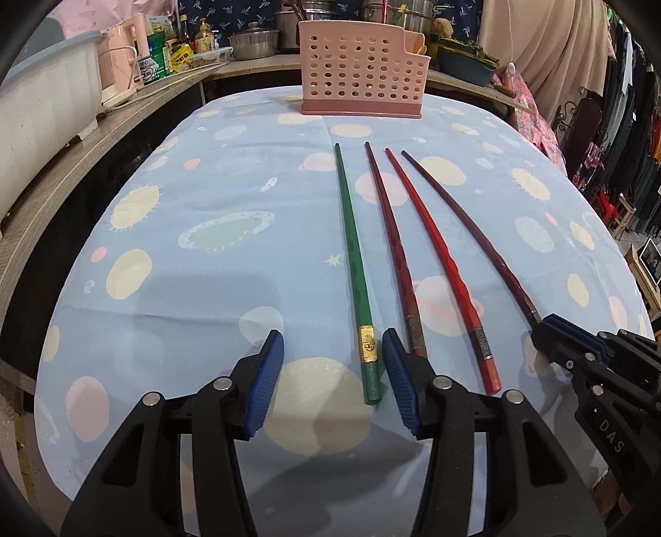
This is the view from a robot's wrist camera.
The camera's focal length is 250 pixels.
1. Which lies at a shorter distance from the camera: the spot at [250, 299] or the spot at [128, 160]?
spot at [250, 299]
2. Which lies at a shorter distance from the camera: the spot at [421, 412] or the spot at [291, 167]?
spot at [421, 412]
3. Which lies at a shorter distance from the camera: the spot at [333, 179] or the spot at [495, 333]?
spot at [495, 333]
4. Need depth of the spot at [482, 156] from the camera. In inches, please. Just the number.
10.4
